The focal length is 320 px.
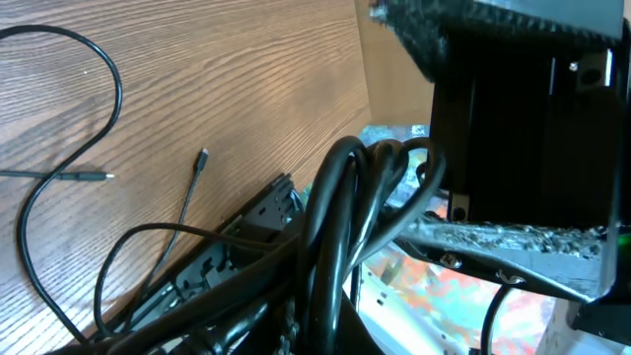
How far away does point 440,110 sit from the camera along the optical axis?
0.15 meters

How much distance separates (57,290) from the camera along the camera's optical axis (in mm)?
287

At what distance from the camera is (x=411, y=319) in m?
0.35

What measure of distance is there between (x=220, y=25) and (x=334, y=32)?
0.32m

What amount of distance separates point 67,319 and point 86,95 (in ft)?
0.68

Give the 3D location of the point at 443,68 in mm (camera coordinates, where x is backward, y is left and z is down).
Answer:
(-132, -52, -45)

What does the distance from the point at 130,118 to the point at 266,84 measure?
225mm

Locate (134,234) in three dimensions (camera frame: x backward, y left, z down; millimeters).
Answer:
(-342, 196, 60)

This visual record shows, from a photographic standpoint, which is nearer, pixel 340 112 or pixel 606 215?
pixel 606 215

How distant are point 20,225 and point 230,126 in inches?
9.80

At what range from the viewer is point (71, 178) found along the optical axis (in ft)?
0.95

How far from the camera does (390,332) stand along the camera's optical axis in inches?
13.31

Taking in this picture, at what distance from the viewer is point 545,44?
0.345 feet

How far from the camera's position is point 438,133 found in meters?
0.15

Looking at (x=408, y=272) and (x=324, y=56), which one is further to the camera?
(x=408, y=272)

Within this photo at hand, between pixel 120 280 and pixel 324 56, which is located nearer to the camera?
pixel 120 280

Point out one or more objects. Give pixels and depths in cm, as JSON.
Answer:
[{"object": "small plug", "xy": [202, 156], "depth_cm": 40.9}]

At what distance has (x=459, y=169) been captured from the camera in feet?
0.46
